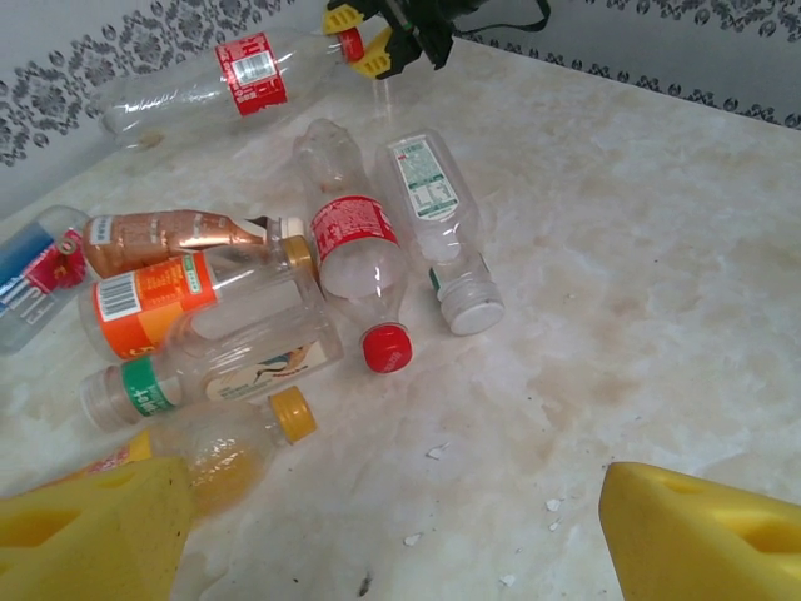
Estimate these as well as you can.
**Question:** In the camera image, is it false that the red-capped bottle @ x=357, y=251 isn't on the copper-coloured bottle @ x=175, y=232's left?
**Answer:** no

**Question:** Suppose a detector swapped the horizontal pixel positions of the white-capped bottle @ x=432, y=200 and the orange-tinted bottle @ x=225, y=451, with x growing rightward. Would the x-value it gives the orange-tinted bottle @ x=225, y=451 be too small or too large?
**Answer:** too large

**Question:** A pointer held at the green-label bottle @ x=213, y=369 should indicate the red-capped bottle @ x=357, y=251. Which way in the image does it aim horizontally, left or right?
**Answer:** right

